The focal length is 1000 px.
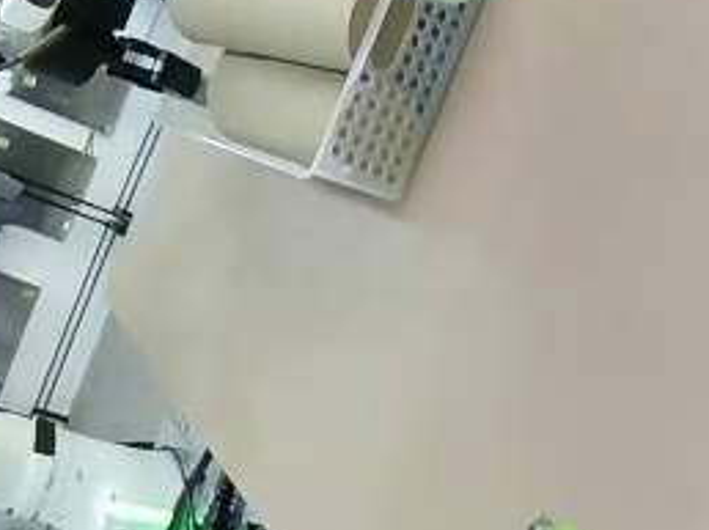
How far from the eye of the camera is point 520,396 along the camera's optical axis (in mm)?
459

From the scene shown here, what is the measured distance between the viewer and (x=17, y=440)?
1.029 metres

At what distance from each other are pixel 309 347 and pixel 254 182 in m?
0.251

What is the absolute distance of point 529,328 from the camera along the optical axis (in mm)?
470

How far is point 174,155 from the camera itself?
115.1cm

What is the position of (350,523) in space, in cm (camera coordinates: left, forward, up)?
(0.1, 54.4, -14.4)

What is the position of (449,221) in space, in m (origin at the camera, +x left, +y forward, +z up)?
(-0.054, 0.569, 0.025)

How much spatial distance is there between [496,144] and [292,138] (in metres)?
0.140

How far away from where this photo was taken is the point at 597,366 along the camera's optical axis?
422mm

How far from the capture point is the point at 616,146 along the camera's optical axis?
45.9 centimetres

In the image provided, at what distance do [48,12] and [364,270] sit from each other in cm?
29.4

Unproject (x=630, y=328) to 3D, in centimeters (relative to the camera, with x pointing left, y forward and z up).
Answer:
(-11.7, 41.1, -2.7)

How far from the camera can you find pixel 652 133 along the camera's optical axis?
0.440 m

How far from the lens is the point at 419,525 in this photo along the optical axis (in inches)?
19.33

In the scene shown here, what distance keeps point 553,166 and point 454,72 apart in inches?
5.85

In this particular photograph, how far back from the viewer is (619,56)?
48.0 cm

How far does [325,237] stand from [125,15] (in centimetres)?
23.1

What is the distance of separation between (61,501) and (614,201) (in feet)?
2.616
